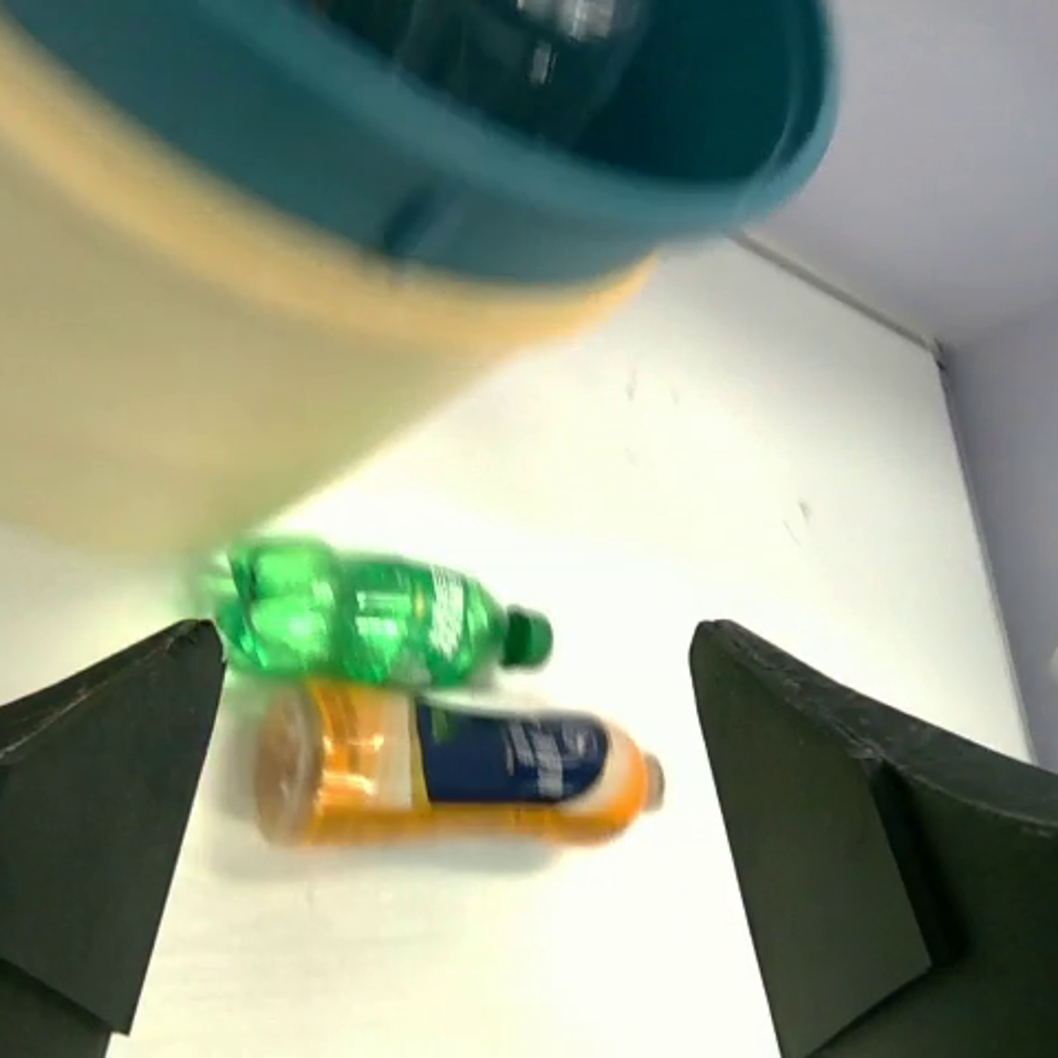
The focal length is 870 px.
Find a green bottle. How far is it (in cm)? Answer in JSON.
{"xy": [311, 611], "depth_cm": 34.8}
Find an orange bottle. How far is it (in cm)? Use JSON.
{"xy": [360, 765], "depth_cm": 32.4}
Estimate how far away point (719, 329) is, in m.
0.686
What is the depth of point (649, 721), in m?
0.505
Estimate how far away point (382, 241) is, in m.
0.158
